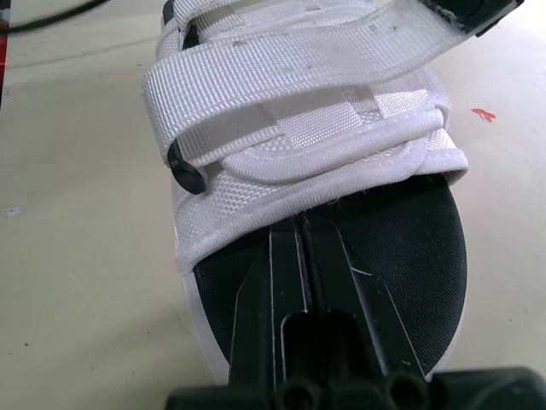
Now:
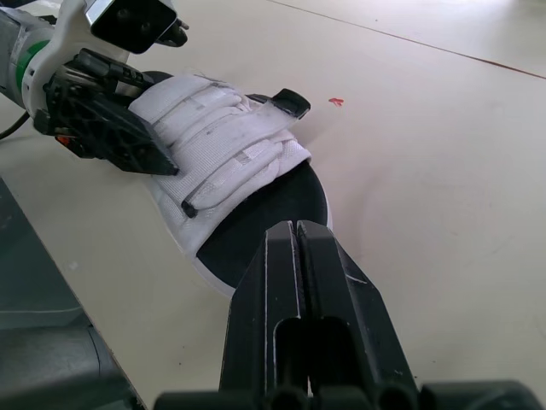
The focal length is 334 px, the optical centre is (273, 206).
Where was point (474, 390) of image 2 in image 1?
on the gripper
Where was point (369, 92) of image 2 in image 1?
out of view
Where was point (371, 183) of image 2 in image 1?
out of view
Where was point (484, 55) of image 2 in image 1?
out of view
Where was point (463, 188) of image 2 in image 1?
out of view
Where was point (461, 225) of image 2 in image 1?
out of view
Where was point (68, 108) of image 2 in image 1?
out of view
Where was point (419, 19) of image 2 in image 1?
out of view
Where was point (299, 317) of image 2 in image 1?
on the gripper
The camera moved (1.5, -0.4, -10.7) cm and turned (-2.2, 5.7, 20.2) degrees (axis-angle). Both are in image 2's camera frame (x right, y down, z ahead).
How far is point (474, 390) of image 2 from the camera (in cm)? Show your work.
Match in image 1: it moves with the camera, so can't triangulate
Estimated depth ≈ 4.8 cm
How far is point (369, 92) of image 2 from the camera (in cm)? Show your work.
Match in image 1: out of view, so can't triangulate
Estimated depth ≈ 26.6 cm
